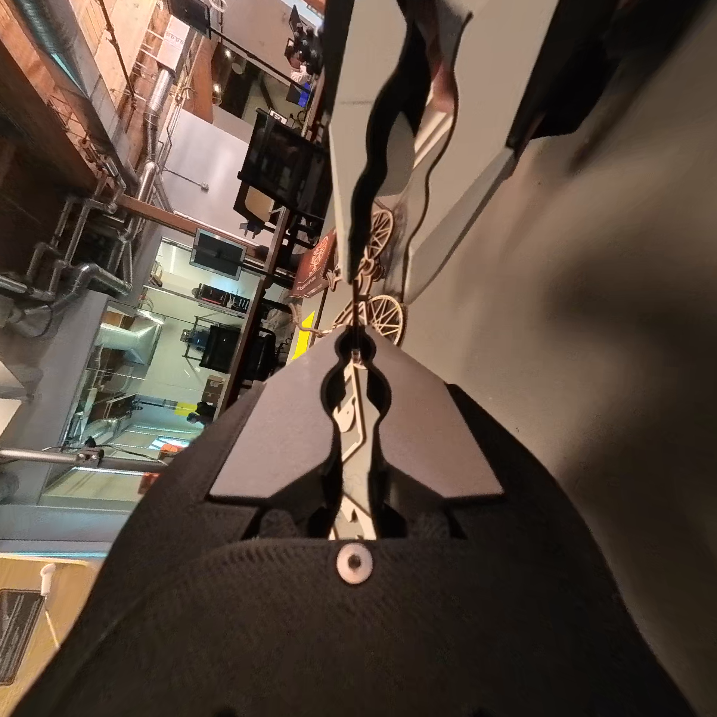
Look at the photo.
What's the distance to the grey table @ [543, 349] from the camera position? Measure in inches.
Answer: 5.0 inches.
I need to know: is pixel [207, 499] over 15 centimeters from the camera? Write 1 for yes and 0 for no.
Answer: 0
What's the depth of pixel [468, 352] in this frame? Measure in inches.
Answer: 6.6 inches.
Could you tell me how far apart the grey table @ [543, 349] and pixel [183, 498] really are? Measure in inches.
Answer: 5.4 inches.
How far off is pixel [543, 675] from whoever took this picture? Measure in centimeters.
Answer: 4.0 centimeters.
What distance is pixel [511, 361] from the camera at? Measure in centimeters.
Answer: 14.0 centimeters.
